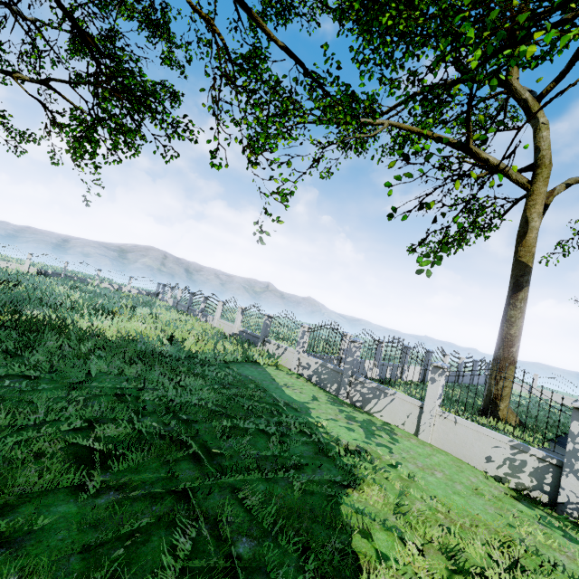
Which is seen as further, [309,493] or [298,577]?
[309,493]

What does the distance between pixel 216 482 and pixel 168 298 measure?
2995 cm

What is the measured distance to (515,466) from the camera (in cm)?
711

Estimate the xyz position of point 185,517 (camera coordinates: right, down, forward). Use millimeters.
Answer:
(-1296, 2823, 3592)

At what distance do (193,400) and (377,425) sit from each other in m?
5.56

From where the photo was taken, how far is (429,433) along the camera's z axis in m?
8.63

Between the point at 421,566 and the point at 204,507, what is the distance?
2917 mm

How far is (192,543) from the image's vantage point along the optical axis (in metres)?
3.27

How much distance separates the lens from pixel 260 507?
4020 millimetres

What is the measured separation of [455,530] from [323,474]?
7.22ft

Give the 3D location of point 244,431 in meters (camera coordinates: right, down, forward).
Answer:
(-0.98, 3.11, 6.32)

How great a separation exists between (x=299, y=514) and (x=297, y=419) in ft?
12.3

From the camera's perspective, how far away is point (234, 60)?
1023 centimetres

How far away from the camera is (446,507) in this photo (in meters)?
5.23

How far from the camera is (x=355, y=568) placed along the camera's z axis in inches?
131

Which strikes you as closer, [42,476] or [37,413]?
[42,476]

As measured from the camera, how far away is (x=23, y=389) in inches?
230

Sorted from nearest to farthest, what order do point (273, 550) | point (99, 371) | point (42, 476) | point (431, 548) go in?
point (273, 550) → point (42, 476) → point (431, 548) → point (99, 371)

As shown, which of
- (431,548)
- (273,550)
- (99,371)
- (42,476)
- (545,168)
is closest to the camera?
(273,550)

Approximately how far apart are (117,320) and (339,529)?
42.3 ft

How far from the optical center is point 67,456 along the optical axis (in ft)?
13.8

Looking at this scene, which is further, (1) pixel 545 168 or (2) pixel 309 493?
(1) pixel 545 168

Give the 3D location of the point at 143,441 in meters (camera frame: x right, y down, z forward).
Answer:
(-2.46, 2.56, 4.88)
